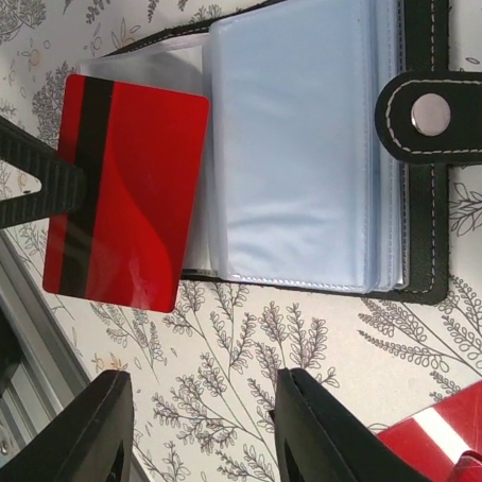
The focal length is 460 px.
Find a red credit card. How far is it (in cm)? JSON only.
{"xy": [131, 137], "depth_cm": 16.9}
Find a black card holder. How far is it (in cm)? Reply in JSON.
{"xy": [471, 141], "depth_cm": 10.8}
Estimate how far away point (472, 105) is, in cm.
10.7
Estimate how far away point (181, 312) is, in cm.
20.8
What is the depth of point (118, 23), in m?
0.218
